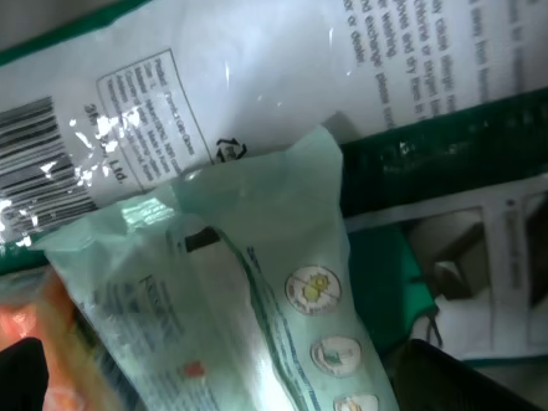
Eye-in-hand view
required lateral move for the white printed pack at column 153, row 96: Left
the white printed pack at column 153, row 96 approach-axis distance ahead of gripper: 1.6 inches
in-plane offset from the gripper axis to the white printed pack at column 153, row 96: 0.6 inches left, then 2.1 inches up
